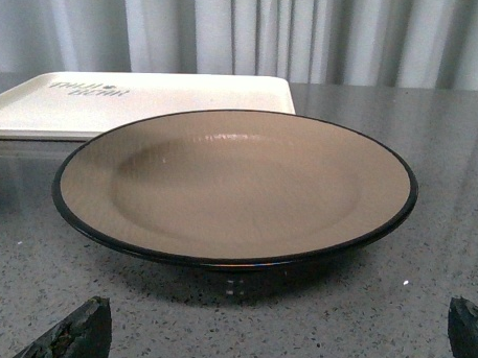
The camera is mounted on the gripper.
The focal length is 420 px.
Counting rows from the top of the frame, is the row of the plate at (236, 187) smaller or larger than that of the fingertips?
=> smaller
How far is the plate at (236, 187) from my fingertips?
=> 20.8 cm
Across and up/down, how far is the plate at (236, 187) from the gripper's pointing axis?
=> left by 0.8 cm and down by 6.3 cm
